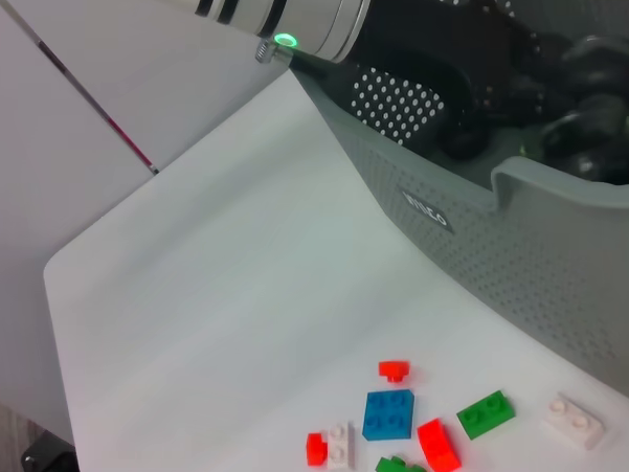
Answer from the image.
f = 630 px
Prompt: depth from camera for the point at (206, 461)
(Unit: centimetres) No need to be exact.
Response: 48 centimetres

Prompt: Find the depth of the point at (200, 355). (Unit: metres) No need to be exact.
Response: 0.57 metres

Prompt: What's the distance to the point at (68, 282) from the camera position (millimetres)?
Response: 770 millimetres

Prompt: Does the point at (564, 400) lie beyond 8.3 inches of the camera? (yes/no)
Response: yes

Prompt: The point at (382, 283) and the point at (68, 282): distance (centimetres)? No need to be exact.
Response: 44 centimetres

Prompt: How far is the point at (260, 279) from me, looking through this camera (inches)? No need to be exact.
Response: 23 inches

